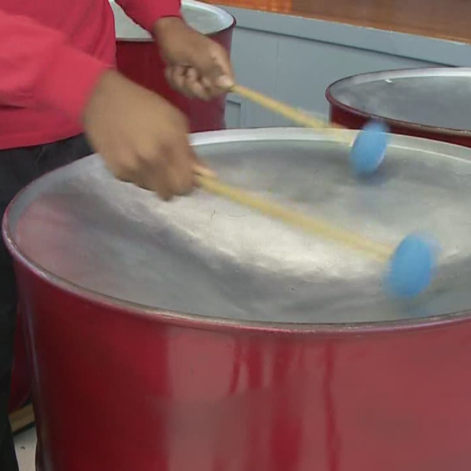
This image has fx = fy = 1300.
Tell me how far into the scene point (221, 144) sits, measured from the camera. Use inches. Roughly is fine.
50
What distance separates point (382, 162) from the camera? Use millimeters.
1232
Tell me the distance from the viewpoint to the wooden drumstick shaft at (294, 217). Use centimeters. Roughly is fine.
106
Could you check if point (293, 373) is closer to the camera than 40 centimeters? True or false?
False
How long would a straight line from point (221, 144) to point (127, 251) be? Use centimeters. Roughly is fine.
22
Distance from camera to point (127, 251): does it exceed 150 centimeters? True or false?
False
